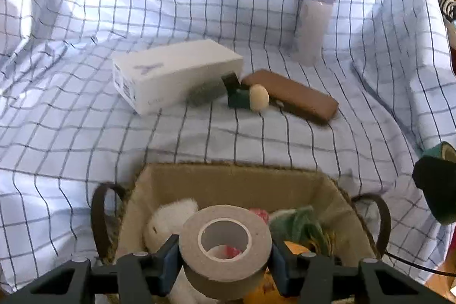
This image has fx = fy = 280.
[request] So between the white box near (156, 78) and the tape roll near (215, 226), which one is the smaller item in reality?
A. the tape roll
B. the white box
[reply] A
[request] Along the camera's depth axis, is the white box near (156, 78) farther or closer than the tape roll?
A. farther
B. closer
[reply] A
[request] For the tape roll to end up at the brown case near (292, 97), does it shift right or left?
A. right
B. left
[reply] A
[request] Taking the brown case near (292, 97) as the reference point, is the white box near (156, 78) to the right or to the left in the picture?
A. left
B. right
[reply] A
